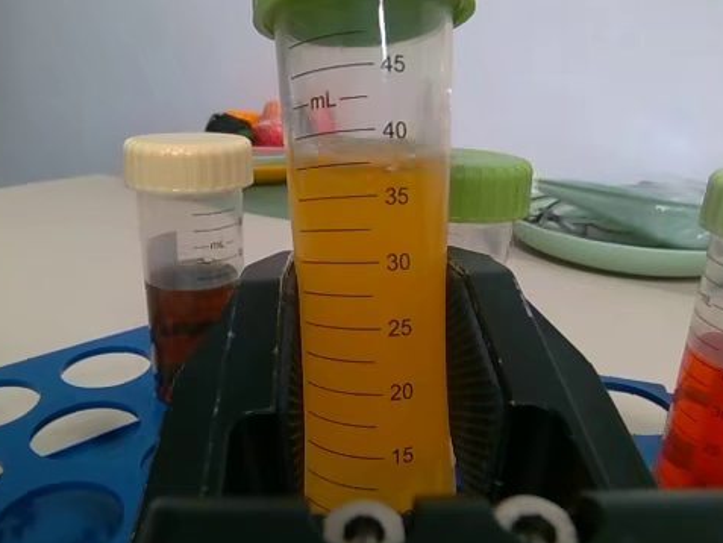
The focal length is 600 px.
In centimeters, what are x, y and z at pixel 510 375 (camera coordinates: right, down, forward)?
(1.6, 1.1, 6.8)

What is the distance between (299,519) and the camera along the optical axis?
57 mm

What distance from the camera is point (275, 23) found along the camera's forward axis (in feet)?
0.278

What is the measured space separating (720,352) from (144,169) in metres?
0.138

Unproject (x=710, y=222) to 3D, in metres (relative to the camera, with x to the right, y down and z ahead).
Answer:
(0.075, -0.011, 0.135)

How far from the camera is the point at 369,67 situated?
0.079 meters

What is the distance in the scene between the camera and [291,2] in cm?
7.8

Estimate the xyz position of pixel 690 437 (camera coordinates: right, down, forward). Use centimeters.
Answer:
(7.6, 3.8, 14.5)

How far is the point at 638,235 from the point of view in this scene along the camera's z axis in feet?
1.429

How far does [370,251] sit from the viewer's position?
0.278 ft

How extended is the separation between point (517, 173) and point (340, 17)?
48mm

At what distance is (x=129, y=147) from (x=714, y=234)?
5.33 inches

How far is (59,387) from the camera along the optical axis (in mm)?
170

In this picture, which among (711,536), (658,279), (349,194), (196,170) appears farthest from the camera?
(658,279)

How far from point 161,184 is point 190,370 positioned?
3.47 inches

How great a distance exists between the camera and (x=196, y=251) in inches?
5.98

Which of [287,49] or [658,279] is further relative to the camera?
[658,279]

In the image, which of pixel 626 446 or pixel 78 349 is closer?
pixel 626 446

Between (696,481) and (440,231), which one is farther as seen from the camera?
(696,481)

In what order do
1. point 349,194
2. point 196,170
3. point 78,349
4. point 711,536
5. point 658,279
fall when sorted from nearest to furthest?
point 711,536, point 349,194, point 196,170, point 78,349, point 658,279

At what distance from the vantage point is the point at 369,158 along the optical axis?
0.269ft
